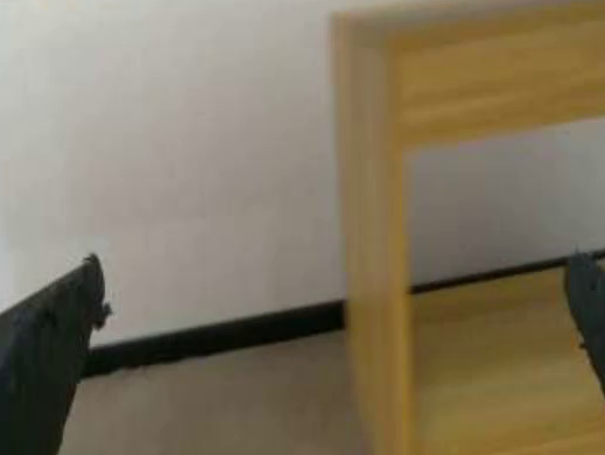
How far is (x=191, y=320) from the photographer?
41.80 inches

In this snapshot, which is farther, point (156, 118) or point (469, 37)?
point (156, 118)

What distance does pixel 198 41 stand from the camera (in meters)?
0.956

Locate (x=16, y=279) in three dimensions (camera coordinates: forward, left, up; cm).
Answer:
(101.7, 52.0, -7.1)

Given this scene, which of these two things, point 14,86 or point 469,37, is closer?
point 469,37

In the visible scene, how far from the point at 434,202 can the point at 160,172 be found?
19.92 inches

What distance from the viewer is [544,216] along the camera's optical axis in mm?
1107

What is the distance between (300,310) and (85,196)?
41.8cm

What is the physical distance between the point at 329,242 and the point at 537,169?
41.0 centimetres

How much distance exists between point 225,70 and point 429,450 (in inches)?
22.48

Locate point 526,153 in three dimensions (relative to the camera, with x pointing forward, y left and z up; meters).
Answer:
(1.073, -0.419, 0.103)

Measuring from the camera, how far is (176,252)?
1.030 m

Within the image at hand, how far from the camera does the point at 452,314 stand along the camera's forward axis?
0.936m

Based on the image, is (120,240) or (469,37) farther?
(120,240)

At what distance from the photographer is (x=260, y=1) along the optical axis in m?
0.950

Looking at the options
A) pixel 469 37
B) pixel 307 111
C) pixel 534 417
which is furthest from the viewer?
pixel 307 111

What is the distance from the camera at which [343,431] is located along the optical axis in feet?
2.839

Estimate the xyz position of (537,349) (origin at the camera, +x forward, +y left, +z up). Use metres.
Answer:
(0.845, -0.353, -0.138)

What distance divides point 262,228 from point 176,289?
18.4cm

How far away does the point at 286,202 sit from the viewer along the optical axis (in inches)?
40.40

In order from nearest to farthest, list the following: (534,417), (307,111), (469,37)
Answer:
(469,37) < (534,417) < (307,111)

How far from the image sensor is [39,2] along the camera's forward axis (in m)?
0.927

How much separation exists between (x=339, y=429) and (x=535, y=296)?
37.8 centimetres
